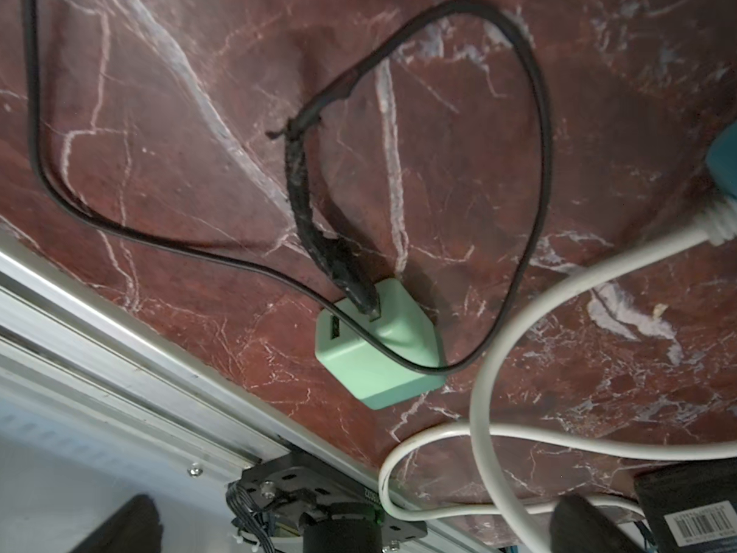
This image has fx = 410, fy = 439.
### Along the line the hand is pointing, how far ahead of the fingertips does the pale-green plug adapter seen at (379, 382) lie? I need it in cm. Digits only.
7.3

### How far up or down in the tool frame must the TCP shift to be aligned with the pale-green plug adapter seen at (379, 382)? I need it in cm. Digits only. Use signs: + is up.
-2.4

